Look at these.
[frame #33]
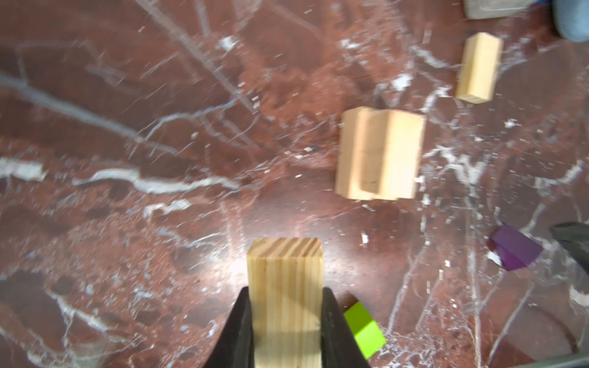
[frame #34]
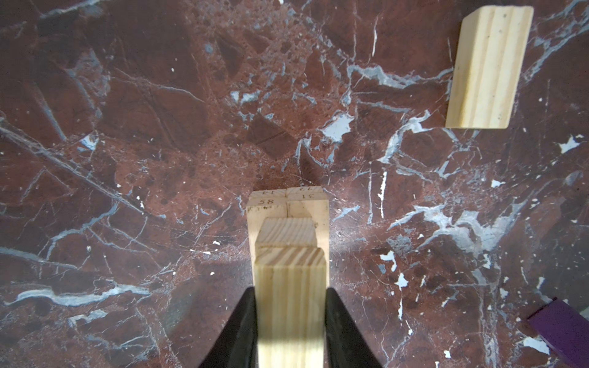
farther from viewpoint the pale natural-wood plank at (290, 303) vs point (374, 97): Point (374, 97).
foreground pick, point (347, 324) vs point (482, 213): Point (347, 324).
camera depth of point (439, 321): 17 cm.
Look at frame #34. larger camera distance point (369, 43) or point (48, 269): Point (48, 269).
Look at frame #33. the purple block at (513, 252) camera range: 25 cm.
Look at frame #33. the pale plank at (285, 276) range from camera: 8 cm.
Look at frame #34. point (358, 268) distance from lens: 16 cm.
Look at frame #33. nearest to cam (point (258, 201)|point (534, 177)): Point (258, 201).
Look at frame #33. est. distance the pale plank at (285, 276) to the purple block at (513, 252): 32 cm.
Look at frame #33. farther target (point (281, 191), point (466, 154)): Point (466, 154).
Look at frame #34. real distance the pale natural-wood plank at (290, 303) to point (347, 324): 2 cm.
